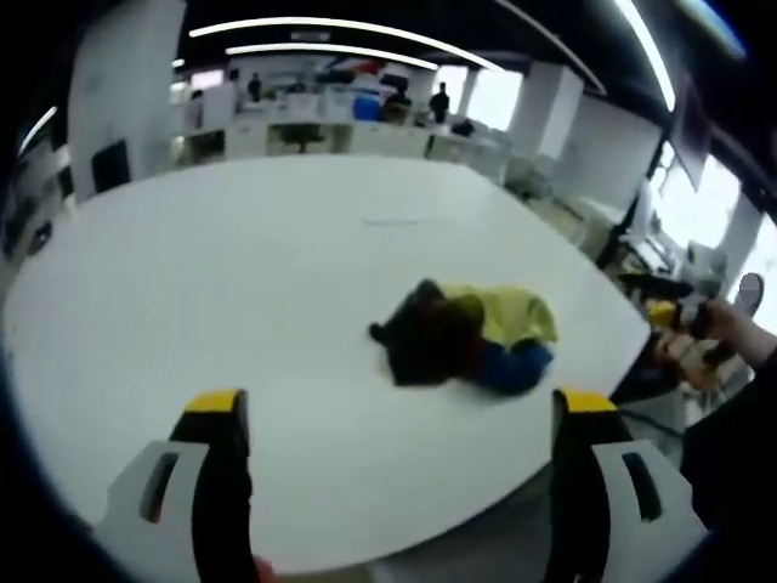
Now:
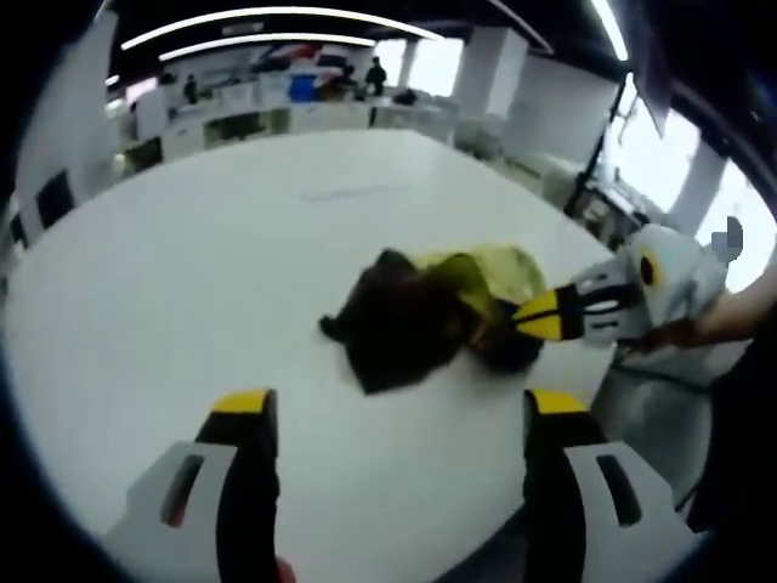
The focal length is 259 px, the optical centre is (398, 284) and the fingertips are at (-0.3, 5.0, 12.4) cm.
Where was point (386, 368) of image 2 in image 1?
[420, 370]
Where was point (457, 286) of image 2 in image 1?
[476, 316]
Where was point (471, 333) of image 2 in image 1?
[484, 353]
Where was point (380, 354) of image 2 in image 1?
[415, 357]
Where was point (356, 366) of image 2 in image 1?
[393, 365]
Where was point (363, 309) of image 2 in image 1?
[405, 321]
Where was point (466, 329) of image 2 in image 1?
[485, 351]
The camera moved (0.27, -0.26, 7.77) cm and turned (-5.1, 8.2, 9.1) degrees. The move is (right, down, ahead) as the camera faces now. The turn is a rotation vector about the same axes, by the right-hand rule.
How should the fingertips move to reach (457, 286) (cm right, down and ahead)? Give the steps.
Match in image 1: (476, 316)
Lens distortion: too large to triangulate
Estimated depth ≈ 23.6 cm
Right of the camera = (x - centre x) * depth / focal length = (457 - 398) * 23.6 / 259 = 5.4 cm
Down from the camera = (y - centre y) * depth / focal length = (286 - 284) * 23.6 / 259 = 0.2 cm
Offset = (right, down, depth) - fingertips = (5.4, 0.2, 23.6) - (-0.3, 5.0, 12.4) = (5.7, -4.8, 11.2) cm
Between the fingers? no
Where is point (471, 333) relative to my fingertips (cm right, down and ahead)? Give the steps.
Match in image 1: (484, 353)
Lens distortion: too large to triangulate
Estimated depth ≈ 24.0 cm
Right of the camera ≈ 7.1 cm
Down from the camera ≈ 4.7 cm
Offset = (right, down, depth) - fingertips = (7.1, 4.7, 24.0) - (-0.3, 5.0, 12.4) = (7.4, -0.3, 11.6) cm
Between the fingers? no
